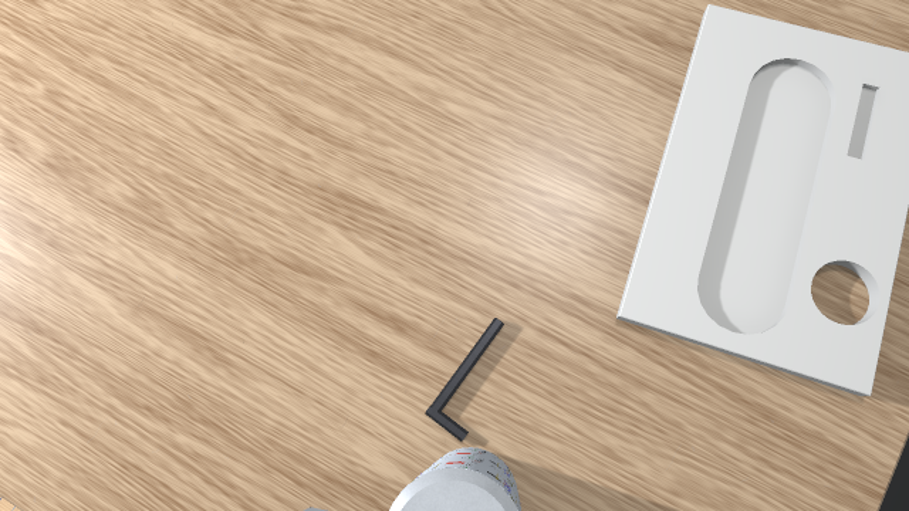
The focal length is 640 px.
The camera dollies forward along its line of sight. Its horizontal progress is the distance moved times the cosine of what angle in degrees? 76
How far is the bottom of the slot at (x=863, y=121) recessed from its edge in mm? 4
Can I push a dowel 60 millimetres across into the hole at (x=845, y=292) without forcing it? nope
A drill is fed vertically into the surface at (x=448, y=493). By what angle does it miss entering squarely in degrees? 0
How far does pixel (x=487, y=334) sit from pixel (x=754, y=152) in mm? 197
